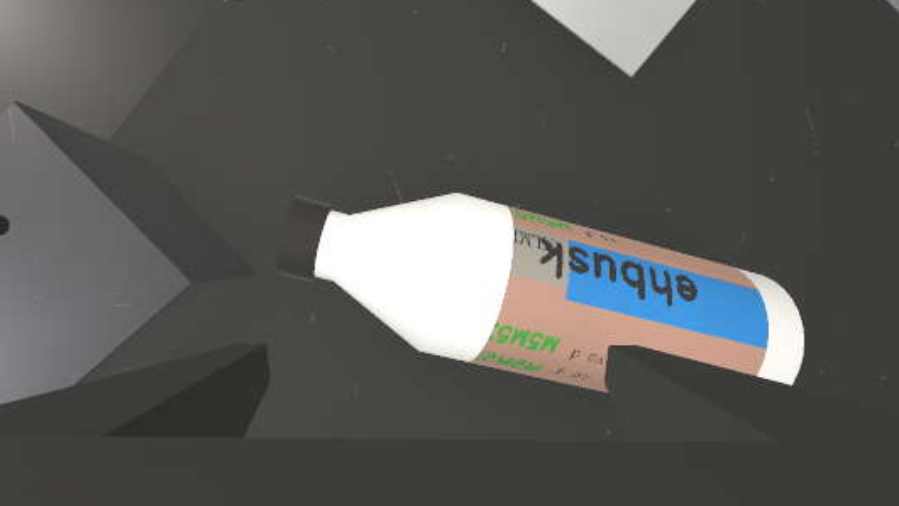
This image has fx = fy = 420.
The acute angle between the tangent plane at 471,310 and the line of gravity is 71°.
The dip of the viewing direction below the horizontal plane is 80°.
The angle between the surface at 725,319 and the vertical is 76°.
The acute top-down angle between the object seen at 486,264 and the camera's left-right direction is 14°.
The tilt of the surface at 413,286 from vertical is 60°.
